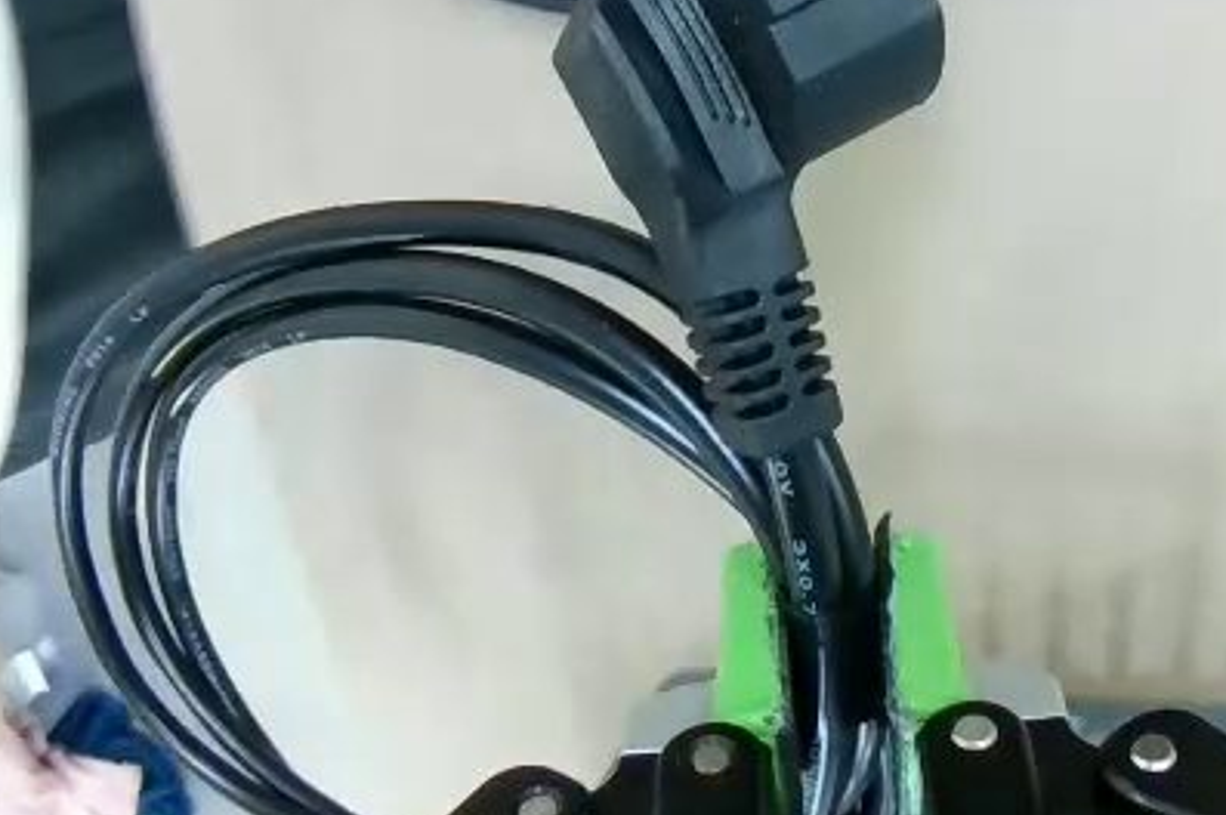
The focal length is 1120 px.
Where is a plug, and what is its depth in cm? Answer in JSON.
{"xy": [755, 20], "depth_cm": 10.8}
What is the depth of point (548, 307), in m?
0.152
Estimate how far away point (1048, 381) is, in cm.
24.7
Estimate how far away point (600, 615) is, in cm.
31.9
